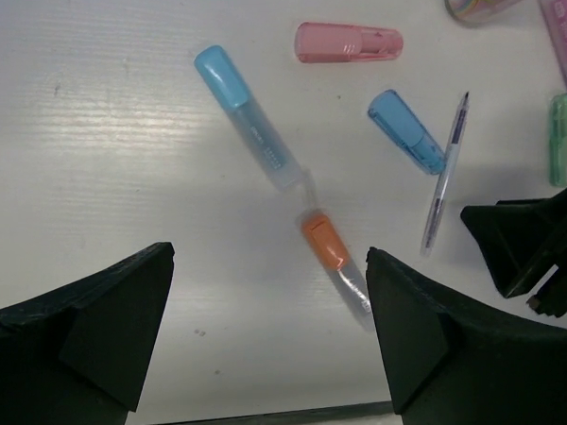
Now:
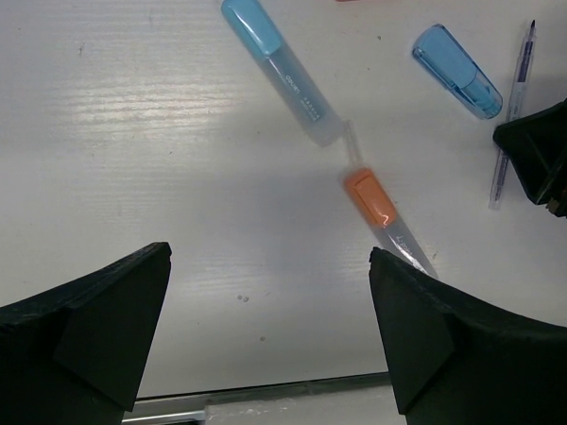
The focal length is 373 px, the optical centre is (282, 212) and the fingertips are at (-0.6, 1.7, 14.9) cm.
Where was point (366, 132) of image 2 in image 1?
[323, 180]
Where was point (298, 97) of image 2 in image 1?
[261, 147]
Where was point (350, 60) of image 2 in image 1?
[311, 115]
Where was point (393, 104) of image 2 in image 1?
[349, 156]
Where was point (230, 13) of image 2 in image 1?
[202, 67]
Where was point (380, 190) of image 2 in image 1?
[334, 235]
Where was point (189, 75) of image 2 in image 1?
[160, 119]
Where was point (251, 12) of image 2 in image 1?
[222, 68]
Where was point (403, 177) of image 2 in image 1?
[357, 223]
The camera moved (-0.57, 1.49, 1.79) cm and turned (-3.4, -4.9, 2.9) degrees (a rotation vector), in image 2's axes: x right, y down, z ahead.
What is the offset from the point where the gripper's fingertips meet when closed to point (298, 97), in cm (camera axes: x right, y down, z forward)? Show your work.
Match in image 1: (261, 147)
Lens distortion: small
Corrected for the turn = (261, 147) rotated by (3.4, 4.9, -2.9) degrees = (289, 124)
Parallax in y = 124 − 97 = 27 px
Pixels from centre = 124 − 212 = -88 px
Depth = (focal length × move down − pixels from centre × move ahead) ÷ parallax = (373 × 1.49 − (-88) × 1.79) ÷ 27 = (555.77 − (-157.52)) ÷ 27 = 713.29 ÷ 27 = 26.4 cm
Right of the camera = (x − centre x) × depth ÷ focal length = (298 − 282) × 26.4 ÷ 373 = 1.1 cm
Down from the camera = (y − centre y) × depth ÷ focal length = (97 − 212) × 26.4 ÷ 373 = -8.1 cm
Offset = (right, down, depth) − fingertips = (1.1, -8.1, 26.4) − (-0.6, 1.7, 14.9) = (1.7, -9.8, 11.5) cm
Would the fingertips close on that exact spot? no
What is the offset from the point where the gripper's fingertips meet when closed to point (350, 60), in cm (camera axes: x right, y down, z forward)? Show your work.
Match in image 1: (311, 115)
Lens distortion: small
Corrected for the turn = (311, 115) rotated by (3.4, 4.9, -2.9) degrees = (339, 88)
Parallax in y = 88 − 60 = 28 px
Pixels from centre = 88 − 212 = -124 px
Depth = (focal length × move down − pixels from centre × move ahead) ÷ parallax = (373 × 1.49 − (-124) × 1.79) ÷ 28 = (555.77 − (-221.96)) ÷ 28 = 777.73 ÷ 28 = 27.8 cm
Right of the camera = (x − centre x) × depth ÷ focal length = (350 − 282) × 27.8 ÷ 373 = 5.1 cm
Down from the camera = (y − centre y) × depth ÷ focal length = (60 − 212) × 27.8 ÷ 373 = -11.3 cm
Offset = (right, down, depth) − fingertips = (5.1, -11.3, 27.8) − (-0.6, 1.7, 14.9) = (5.7, -13.0, 12.9) cm
Would the fingertips close on that exact spot? no
